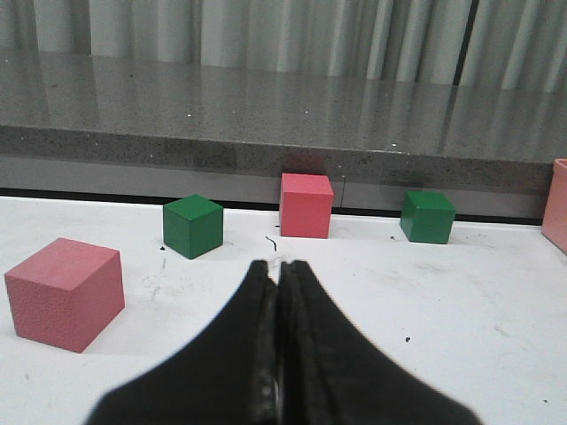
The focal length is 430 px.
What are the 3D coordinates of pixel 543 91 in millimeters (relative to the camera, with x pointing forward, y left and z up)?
(1185, -701, 274)

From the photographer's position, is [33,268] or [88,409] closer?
[88,409]

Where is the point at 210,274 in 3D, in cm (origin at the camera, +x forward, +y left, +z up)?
(44.6, 7.6, -8.3)

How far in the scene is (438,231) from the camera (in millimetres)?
535

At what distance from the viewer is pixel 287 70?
1140 millimetres

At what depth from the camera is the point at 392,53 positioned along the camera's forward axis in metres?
1.16

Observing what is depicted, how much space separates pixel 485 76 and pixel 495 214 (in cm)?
71.3

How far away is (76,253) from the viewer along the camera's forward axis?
0.36 metres

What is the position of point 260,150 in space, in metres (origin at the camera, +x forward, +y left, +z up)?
(0.556, 0.030, 0.055)

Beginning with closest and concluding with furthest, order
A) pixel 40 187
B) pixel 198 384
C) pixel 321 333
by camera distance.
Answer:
1. pixel 198 384
2. pixel 321 333
3. pixel 40 187

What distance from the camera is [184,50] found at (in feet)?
3.75

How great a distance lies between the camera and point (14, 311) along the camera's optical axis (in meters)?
0.34

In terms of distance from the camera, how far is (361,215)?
605mm

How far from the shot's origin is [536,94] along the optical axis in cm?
113.6

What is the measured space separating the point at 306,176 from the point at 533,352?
0.30 m

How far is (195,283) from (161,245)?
8.3 cm

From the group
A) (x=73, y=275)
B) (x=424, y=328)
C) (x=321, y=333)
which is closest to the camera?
(x=321, y=333)

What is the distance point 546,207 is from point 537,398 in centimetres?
32.0

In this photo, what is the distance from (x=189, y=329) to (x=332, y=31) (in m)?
0.92

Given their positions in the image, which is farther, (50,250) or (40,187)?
(40,187)

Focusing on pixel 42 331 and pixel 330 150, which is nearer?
pixel 42 331

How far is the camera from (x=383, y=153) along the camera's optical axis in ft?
1.84

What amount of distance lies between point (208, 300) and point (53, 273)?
0.13m
